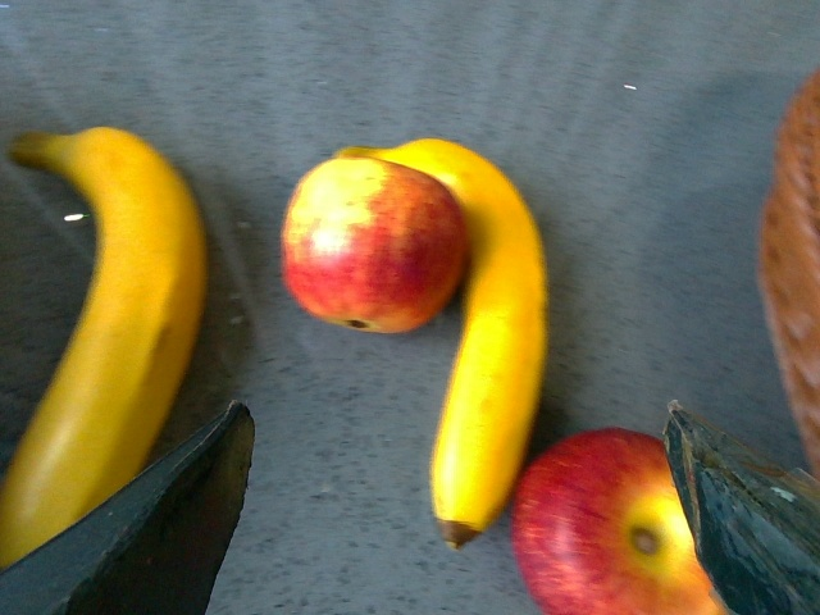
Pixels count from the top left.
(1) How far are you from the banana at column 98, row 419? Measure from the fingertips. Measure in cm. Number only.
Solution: 14.1
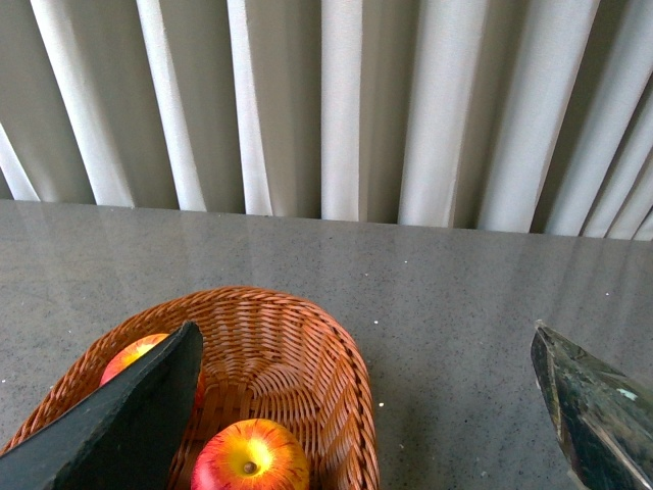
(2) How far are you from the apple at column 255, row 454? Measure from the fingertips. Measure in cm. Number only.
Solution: 18.7
